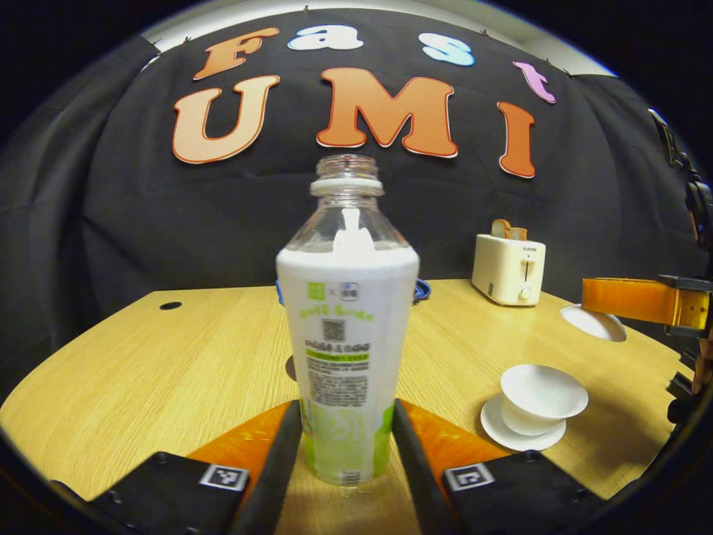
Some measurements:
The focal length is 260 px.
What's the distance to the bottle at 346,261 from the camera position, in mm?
about 85 mm
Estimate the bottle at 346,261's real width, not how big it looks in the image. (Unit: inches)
about 1.9 in
